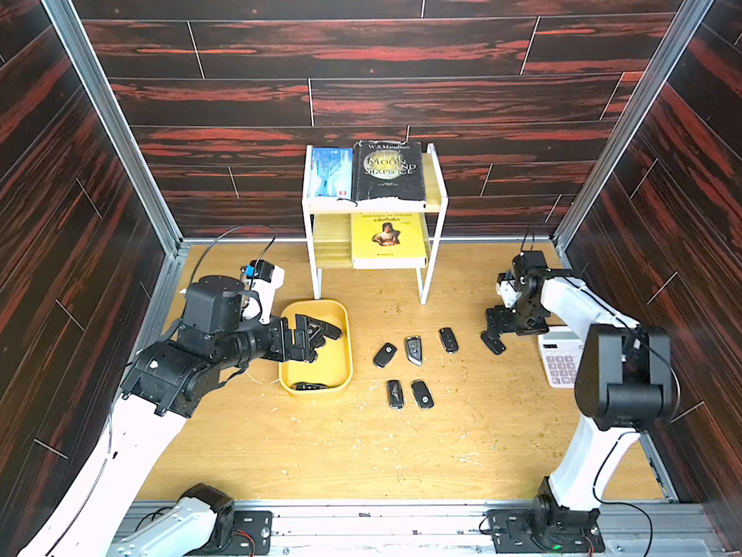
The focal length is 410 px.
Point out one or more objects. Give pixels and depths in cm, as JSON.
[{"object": "black flip car key", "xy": [384, 355], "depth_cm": 98.1}, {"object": "black car key with logo", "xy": [422, 394], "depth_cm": 91.4}, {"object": "blue book", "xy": [335, 181], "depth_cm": 86.4}, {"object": "yellow book", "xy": [380, 239], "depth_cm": 96.7}]
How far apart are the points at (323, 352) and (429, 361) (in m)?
0.26
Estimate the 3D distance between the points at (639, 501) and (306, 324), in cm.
77.7
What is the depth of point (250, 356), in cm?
56.4
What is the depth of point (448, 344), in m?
0.99
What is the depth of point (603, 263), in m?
1.06
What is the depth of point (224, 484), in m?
0.81
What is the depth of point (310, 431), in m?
0.88
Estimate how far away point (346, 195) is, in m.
0.83
